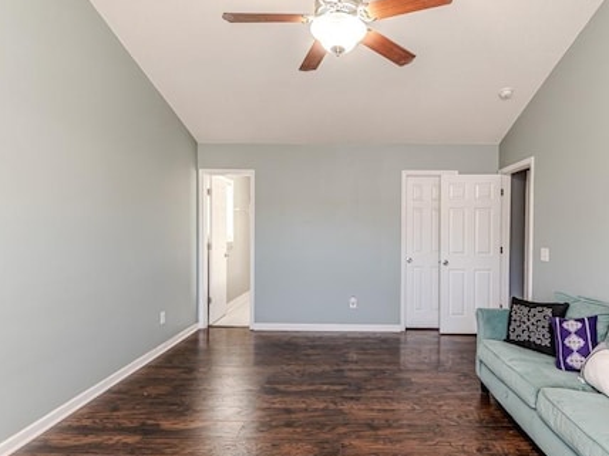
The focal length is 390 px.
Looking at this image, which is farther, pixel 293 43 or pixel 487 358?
pixel 293 43

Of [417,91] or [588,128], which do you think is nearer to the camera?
[588,128]

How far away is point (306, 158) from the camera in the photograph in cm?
505

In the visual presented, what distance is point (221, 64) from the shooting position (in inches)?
150

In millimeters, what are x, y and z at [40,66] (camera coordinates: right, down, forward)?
(-1672, -1042, 2736)

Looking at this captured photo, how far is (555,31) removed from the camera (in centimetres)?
304

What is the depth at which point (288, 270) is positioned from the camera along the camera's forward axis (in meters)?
5.08

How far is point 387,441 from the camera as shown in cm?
234

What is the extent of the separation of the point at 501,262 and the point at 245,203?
13.9 feet

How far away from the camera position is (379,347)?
426cm

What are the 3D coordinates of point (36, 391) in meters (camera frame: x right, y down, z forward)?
(-1.68, 1.04, 2.67)

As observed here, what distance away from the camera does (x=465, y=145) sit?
15.8 feet

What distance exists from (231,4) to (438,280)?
3.77 meters

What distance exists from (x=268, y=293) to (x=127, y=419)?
2.47 meters

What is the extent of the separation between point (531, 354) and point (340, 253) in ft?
8.96

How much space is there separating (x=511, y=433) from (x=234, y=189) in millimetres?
5314

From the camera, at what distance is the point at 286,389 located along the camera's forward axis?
125 inches

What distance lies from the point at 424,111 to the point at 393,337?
8.82 ft

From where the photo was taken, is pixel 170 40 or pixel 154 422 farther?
pixel 170 40

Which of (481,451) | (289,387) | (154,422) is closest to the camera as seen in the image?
(481,451)

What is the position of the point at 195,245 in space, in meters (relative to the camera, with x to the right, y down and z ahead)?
(-1.35, 0.22, 5.14)

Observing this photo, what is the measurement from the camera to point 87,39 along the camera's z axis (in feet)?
10.4

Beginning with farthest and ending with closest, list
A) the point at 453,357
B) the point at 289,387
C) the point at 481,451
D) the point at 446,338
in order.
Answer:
the point at 446,338 → the point at 453,357 → the point at 289,387 → the point at 481,451
